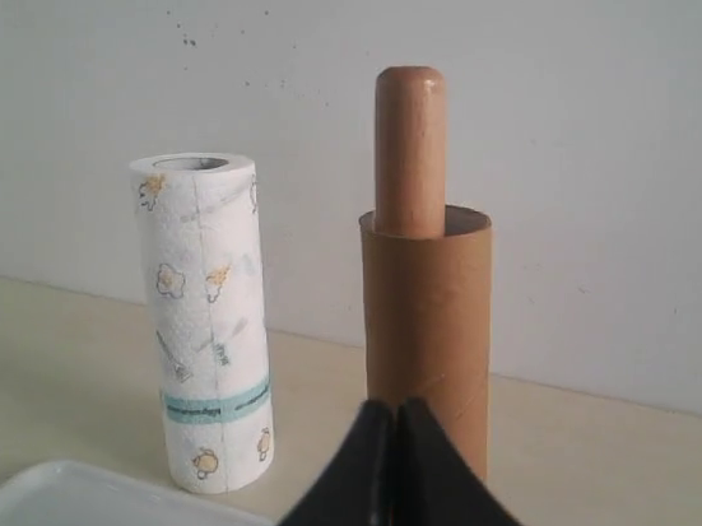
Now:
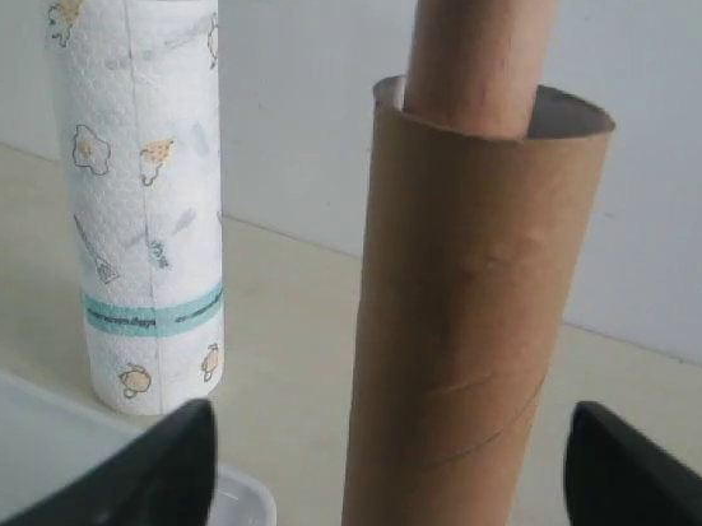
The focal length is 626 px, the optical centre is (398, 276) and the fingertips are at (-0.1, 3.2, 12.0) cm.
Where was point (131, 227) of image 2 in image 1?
[201, 335]
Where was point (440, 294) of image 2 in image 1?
[407, 327]
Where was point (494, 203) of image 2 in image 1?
[427, 272]
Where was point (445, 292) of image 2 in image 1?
[410, 325]
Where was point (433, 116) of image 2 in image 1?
[390, 231]
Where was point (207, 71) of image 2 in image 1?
[250, 216]
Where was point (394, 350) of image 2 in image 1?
[387, 366]
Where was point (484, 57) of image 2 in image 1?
[410, 196]
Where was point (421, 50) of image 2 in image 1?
[380, 198]
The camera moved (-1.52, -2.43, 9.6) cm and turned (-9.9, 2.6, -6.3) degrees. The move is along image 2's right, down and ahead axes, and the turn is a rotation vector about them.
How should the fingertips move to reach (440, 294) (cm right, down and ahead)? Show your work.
Match in image 1: (407, 327)
Lens distortion: small
Without the rotation = (407, 327) rotated by (9.9, -2.6, 6.3) degrees = (379, 218)
Shift in y = 218 - 294 = -76 px
Pixels from centre = 218 - 276 = -58 px
Depth = (focal length * move down - pixels from centre * move ahead) / shift = (626 * (-2.43) - (-58) * 9.6) / (-76) = (-1521.18 - (-556.8)) / (-76) = -964.38 / (-76) = 12.7 cm
Right of the camera = (x - centre x) * depth / focal length = (440 - 398) * 12.7 / 626 = 0.9 cm
Down from the camera = (y - centre y) * depth / focal length = (294 - 276) * 12.7 / 626 = 0.4 cm
Offset = (right, down, depth) - fingertips = (0.9, 0.4, 12.7) - (-0.1, 3.2, 12.0) = (1.0, -2.8, 0.7) cm
Between the fingers? no
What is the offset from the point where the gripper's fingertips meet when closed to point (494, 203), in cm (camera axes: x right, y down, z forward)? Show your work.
Match in image 1: (427, 272)
Lens distortion: small
Without the rotation = (427, 272) rotated by (9.9, -2.6, 6.3) degrees = (405, 165)
Shift in x = 405 - 494 = -89 px
Pixels from centre = 405 - 398 = 7 px
Depth = (focal length * move right - pixels from centre * move ahead) / shift = (626 * (-1.52) - 7 * 9.6) / (-89) = (-951.52 - 67.2) / (-89) = -1018.72 / (-89) = 11.4 cm
Right of the camera = (x - centre x) * depth / focal length = (494 - 398) * 11.4 / 626 = 1.7 cm
Down from the camera = (y - centre y) * depth / focal length = (203 - 276) * 11.4 / 626 = -1.3 cm
Offset = (right, down, depth) - fingertips = (1.7, -1.3, 11.4) - (-0.1, 3.2, 12.0) = (1.8, -4.5, -0.6) cm
Between the fingers? no
